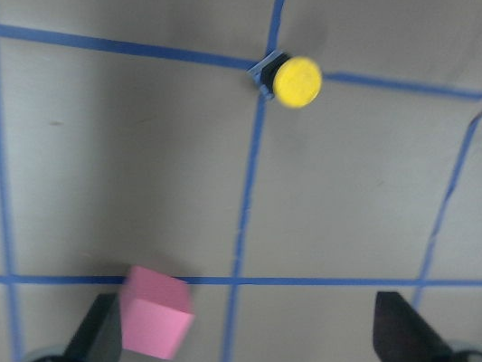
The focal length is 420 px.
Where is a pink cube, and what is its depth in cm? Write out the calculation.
Location: (157, 316)
Endpoints: (140, 352), (166, 276)
Span in pixels = √((166 − 140)² + (352 − 276)²) = 80 px
Real span ≈ 8.1 cm
Depth = focal length × real span / span in pixels = 420 × 8.1 / 80 = 42.5 cm
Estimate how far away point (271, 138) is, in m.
0.42
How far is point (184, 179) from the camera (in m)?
0.42
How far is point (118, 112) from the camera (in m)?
0.39
